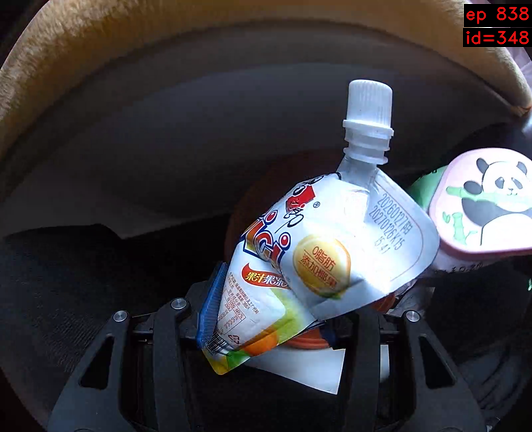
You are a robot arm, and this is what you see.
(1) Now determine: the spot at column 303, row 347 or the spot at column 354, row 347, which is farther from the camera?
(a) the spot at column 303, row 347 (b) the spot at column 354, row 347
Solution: (a)
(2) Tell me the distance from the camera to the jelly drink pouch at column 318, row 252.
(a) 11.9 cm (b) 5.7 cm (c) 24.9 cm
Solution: (b)
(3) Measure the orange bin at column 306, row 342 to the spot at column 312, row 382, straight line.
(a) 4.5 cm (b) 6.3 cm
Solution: (b)
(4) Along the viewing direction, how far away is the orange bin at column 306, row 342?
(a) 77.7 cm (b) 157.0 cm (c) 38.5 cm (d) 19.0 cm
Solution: (d)
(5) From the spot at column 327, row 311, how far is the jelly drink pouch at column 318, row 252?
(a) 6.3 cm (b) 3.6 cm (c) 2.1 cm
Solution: (c)
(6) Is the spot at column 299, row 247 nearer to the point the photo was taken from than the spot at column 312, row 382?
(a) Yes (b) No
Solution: (a)
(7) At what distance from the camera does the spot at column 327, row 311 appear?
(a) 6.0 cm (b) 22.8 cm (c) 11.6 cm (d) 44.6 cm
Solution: (a)
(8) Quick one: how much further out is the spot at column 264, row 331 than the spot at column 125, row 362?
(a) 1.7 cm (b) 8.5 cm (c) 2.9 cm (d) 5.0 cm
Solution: (c)
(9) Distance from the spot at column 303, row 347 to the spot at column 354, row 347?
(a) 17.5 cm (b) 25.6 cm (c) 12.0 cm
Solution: (a)
